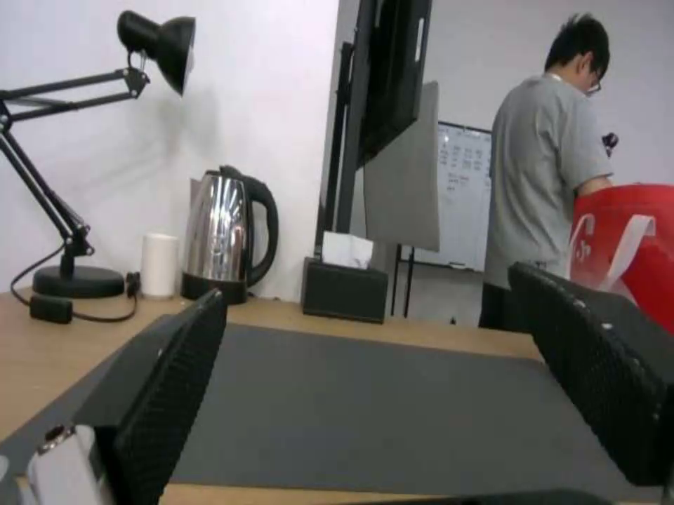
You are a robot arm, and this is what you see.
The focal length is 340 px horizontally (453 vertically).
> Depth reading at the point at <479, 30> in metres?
2.80
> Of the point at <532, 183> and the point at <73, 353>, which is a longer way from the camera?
point at <532, 183>
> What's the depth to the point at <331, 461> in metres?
0.31
